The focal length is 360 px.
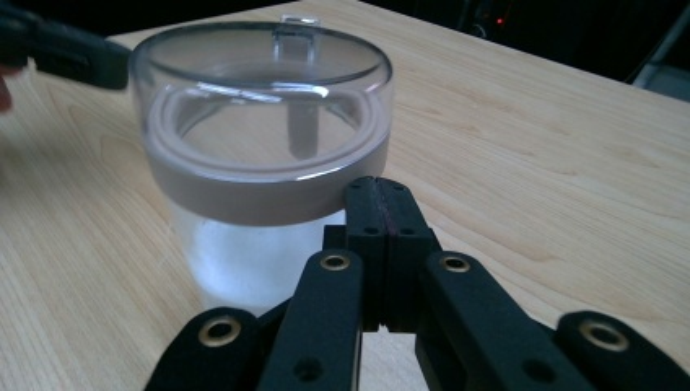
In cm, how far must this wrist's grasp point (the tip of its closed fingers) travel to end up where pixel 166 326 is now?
10.7

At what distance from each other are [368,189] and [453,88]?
29.0 centimetres

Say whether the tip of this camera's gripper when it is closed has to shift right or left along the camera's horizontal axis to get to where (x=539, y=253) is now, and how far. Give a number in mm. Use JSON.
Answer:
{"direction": "right", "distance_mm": 101}

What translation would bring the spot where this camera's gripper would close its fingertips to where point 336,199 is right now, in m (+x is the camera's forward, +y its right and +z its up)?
(0.009, -0.012, 0.005)

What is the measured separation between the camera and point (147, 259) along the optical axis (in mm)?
177

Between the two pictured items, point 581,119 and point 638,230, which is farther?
point 581,119

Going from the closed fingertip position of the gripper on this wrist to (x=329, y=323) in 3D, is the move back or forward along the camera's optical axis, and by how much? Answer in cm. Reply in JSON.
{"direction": "back", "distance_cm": 5.6}

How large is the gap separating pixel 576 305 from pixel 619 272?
41 millimetres

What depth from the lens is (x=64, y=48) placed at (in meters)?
0.17

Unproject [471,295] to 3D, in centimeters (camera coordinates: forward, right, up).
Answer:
(6.3, 2.2, -1.8)

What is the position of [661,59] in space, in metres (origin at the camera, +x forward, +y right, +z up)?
(1.225, 1.104, 0.473)

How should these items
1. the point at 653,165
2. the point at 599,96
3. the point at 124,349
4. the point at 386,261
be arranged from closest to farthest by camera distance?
the point at 386,261, the point at 124,349, the point at 653,165, the point at 599,96

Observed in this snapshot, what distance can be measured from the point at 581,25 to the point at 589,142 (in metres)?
1.31

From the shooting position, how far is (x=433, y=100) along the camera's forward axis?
0.33 m

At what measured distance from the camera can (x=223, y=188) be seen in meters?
0.10

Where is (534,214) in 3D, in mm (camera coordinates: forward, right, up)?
(224, 121, -12)

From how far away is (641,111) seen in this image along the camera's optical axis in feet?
1.15

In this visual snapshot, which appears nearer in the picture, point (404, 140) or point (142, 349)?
point (142, 349)

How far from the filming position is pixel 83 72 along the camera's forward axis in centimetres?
18.1

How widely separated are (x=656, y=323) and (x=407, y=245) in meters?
0.17

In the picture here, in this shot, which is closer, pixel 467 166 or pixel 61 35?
pixel 61 35

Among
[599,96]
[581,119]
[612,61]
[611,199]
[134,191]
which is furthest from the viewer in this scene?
[612,61]

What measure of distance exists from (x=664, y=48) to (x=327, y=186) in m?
1.63

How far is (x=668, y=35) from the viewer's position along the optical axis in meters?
1.19

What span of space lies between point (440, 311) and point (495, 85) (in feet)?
1.19

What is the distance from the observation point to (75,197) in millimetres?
205

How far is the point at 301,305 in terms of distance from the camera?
0.06m
